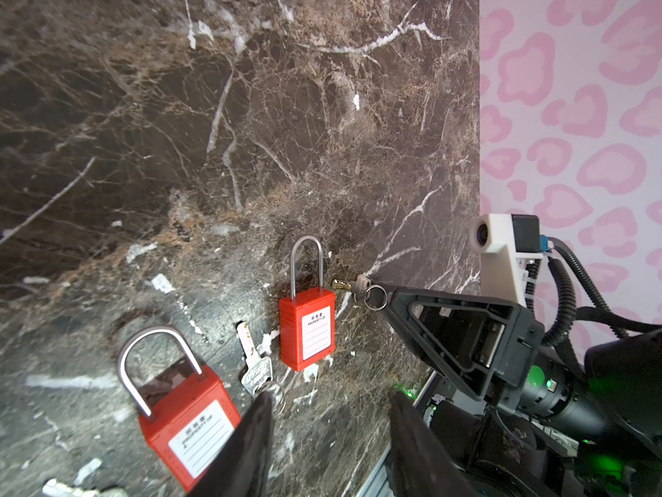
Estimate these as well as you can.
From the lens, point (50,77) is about 11 centimetres away.
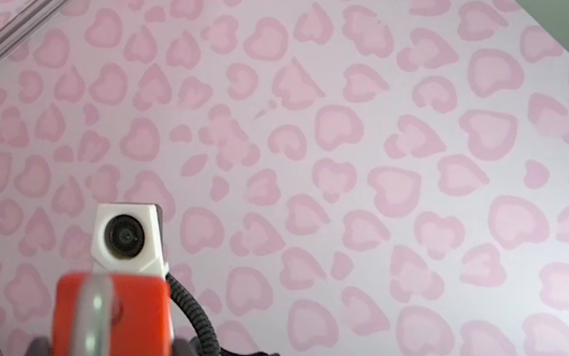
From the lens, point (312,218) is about 84 centimetres away.
